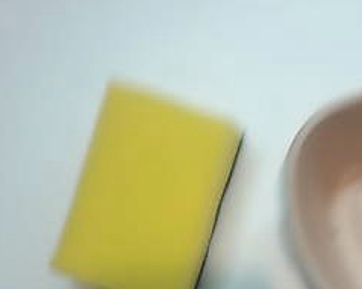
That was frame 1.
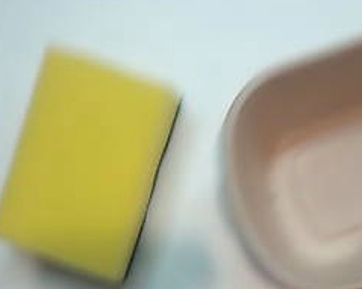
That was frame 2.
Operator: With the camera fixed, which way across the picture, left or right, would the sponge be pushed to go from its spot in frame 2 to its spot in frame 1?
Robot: right
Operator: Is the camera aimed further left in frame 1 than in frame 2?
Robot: yes
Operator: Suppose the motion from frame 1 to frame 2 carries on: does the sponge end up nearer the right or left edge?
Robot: left
